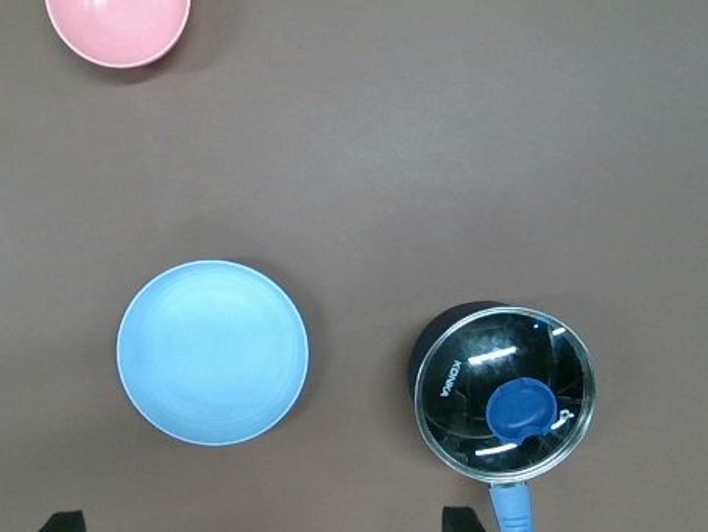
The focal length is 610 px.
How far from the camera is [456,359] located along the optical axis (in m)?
0.56

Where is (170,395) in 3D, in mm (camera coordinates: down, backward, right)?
(138, -626, -196)

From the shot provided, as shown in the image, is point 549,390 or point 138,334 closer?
point 549,390

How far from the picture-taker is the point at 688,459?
26.72 inches

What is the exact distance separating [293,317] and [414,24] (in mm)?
320

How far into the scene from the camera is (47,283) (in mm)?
621

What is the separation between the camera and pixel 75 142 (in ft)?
2.00

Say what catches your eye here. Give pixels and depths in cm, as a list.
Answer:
- blue plate [215,353]: 63.5 cm

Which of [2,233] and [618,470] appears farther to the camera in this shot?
[618,470]

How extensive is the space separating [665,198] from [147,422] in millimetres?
598

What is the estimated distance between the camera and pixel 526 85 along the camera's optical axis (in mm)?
633

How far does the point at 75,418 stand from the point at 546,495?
1.736ft

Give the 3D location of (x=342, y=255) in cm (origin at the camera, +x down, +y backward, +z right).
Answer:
(-1.1, -63.8, -1.3)

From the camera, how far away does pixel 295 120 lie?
622 mm

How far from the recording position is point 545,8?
2.059ft

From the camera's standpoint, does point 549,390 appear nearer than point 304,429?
Yes

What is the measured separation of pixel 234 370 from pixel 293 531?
7.72 inches

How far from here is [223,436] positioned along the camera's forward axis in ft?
2.06
